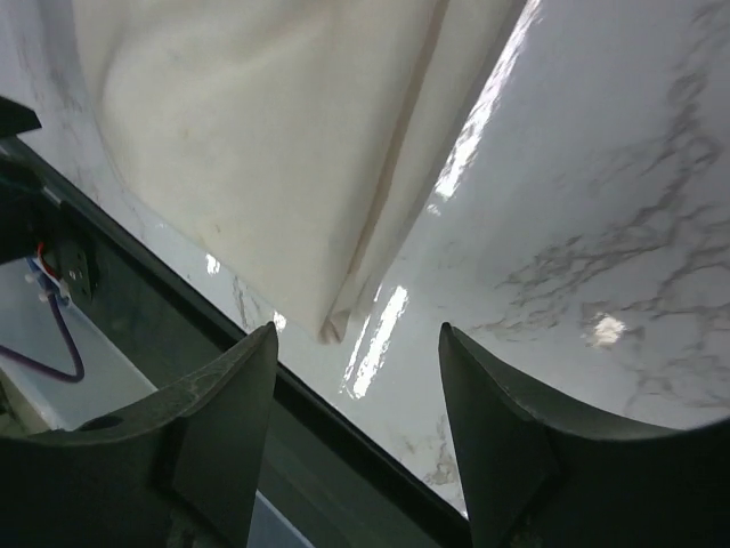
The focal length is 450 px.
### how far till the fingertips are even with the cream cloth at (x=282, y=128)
about 8.4 cm

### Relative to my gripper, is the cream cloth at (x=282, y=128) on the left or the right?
left

